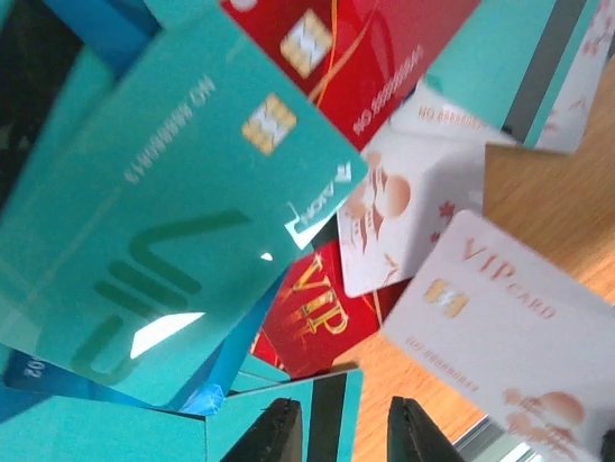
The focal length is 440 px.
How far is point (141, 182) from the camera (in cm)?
9.4
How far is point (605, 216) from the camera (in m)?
0.188
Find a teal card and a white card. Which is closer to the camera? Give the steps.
Teal card: pixel (204, 173), depth ≈ 9.7 cm
White card: pixel (537, 349), depth ≈ 12.6 cm
Compare the depths: 9.7 < 12.6
Closer: teal card
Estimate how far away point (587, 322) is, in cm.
11.8
